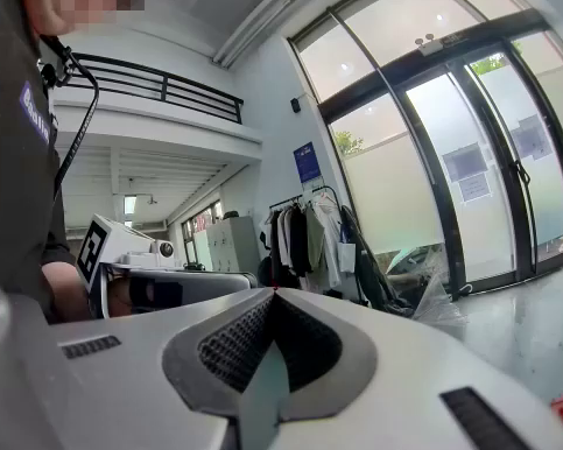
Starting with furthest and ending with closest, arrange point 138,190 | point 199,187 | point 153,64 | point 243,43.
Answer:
point 199,187, point 138,190, point 243,43, point 153,64

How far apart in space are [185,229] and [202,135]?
432.3cm

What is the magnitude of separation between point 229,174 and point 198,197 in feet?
4.90

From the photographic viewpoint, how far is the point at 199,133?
6.301ft

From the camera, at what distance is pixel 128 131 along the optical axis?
1.30m

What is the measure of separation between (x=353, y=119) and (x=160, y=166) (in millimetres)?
3097

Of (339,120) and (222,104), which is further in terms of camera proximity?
(222,104)

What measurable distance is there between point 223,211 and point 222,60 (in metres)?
3.33

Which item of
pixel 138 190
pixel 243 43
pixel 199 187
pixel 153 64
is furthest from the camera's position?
pixel 199 187

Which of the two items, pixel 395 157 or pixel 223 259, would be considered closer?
pixel 395 157

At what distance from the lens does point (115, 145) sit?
4.400 feet

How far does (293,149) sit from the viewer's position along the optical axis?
7.347 feet

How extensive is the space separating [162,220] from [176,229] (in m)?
0.99

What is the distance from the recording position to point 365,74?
68.29 inches

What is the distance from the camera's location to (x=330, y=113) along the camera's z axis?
6.884 feet

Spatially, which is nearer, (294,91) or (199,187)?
(294,91)

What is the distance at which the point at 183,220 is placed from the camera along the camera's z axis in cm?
529.5

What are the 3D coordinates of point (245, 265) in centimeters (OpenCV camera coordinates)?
(-55.1, 62.4, 268.3)

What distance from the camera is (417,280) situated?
180.5 centimetres

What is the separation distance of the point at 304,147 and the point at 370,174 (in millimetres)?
887

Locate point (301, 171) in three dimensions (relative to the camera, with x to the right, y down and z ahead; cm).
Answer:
(25.7, -67.7, 219.2)

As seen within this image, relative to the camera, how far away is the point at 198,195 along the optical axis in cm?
415.0

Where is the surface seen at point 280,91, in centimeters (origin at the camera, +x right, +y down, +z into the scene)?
(-0.7, -202.6, 225.6)
